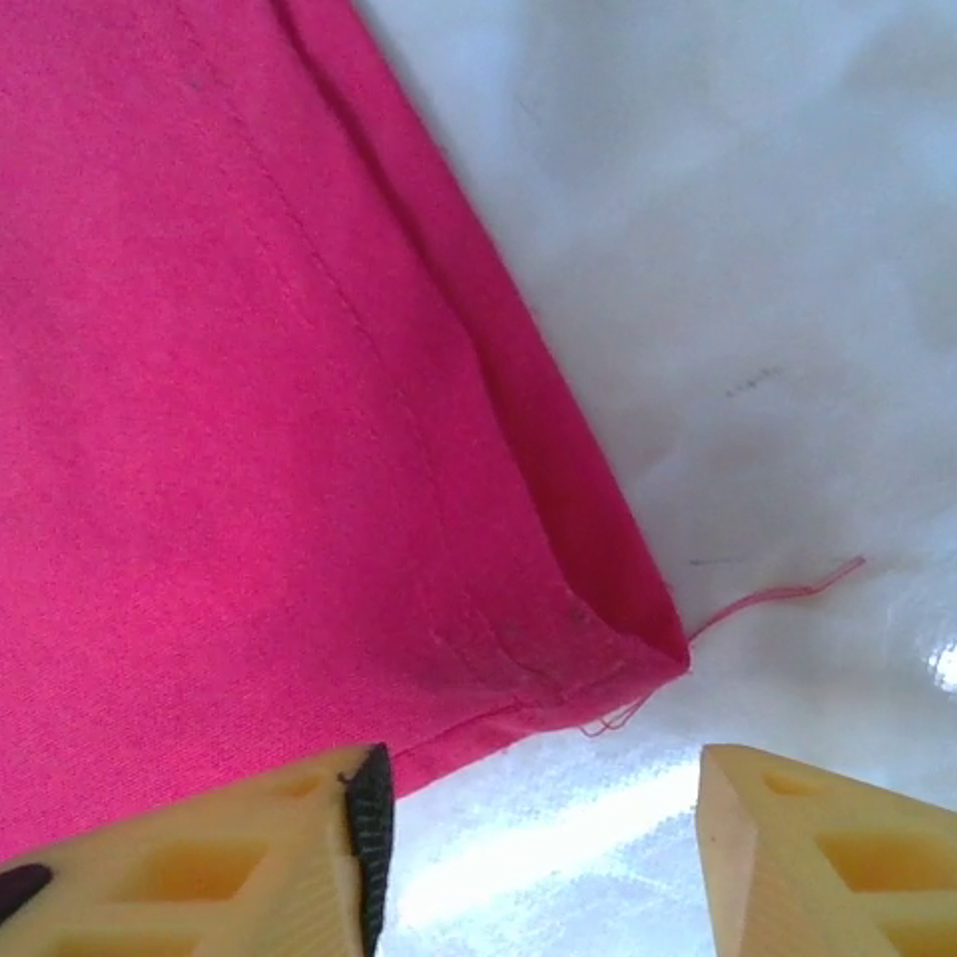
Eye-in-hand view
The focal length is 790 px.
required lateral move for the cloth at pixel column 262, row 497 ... left
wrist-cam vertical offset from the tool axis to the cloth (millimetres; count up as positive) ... 19
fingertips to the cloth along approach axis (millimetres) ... 38
